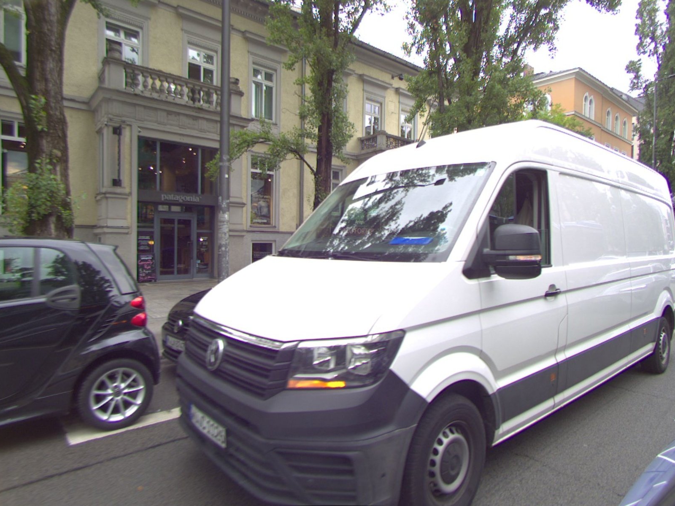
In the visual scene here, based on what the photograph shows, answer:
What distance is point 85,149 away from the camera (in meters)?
13.5

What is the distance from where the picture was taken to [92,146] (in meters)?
13.6

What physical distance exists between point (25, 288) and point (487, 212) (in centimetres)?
431

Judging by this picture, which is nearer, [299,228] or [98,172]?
[299,228]

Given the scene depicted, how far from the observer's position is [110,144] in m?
12.4

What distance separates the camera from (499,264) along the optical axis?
247cm

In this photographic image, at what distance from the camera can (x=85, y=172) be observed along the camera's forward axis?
44.4ft

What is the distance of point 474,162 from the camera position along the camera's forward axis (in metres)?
2.85

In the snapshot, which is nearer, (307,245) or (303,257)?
(303,257)

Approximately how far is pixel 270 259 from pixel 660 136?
40.9 meters

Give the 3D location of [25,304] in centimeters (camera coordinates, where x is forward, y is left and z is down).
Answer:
(308, 230, 37)

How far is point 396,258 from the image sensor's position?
2.41 metres

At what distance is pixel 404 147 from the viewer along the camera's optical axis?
3687 millimetres

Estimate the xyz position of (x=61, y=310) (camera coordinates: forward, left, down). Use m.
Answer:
(3.20, 2.11, 0.43)

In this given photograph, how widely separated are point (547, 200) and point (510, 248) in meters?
1.04

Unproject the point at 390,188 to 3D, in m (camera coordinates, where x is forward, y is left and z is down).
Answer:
(4.38, -0.56, -0.65)

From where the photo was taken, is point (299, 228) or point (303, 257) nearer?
point (303, 257)

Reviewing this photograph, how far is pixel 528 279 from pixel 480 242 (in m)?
0.63

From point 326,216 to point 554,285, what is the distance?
198 cm

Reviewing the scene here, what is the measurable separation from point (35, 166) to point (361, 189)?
6.43 meters

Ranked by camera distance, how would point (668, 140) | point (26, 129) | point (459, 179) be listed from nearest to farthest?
point (459, 179) < point (26, 129) < point (668, 140)

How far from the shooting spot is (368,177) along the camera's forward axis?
12.0ft

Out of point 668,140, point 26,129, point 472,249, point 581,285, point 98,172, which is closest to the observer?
point 472,249
